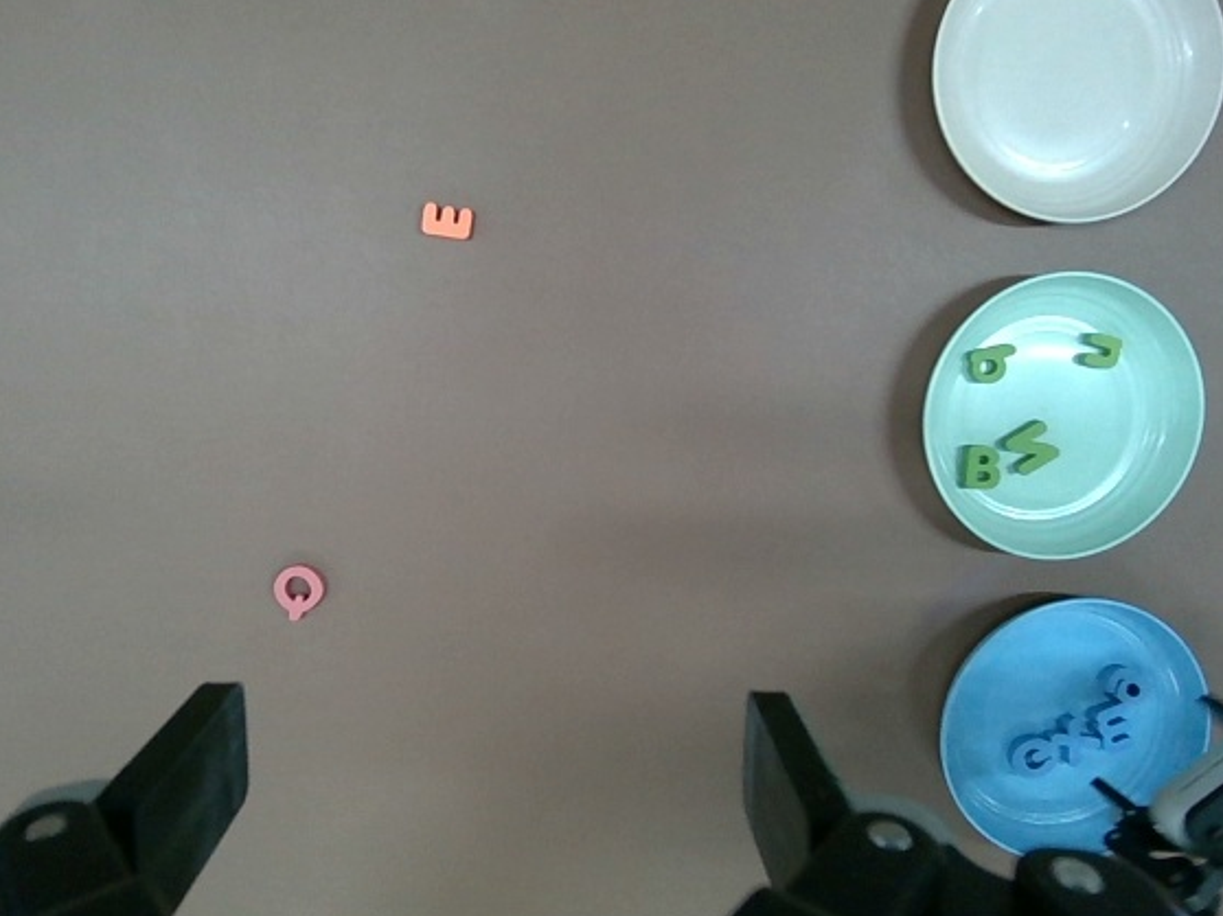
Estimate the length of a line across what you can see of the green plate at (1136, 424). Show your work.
Actual size ~ 19.9 cm
Edges: (1064, 272), (1064, 559)
Size in pixels = 559 - 272 = 287 px
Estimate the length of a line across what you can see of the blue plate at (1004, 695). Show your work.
Actual size ~ 19.8 cm
Edges: (968, 821), (1165, 624)
Size in pixels = sqrt((1165 - 968)**2 + (821 - 624)**2) = 279 px
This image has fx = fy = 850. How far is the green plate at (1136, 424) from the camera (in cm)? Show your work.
Depth = focal length * actual size / size in pixels = 850 * 19.9 / 287 = 58.9 cm
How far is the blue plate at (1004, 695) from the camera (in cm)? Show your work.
Depth = focal length * actual size / size in pixels = 850 * 19.8 / 279 = 60.3 cm
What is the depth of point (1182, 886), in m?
0.455
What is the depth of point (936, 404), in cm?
58.0
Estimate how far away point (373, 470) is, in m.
0.580
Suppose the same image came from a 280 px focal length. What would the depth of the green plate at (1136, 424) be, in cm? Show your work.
Depth = focal length * actual size / size in pixels = 280 * 19.9 / 287 = 19.4 cm
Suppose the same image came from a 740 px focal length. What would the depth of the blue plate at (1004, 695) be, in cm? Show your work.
Depth = focal length * actual size / size in pixels = 740 * 19.8 / 279 = 52.5 cm
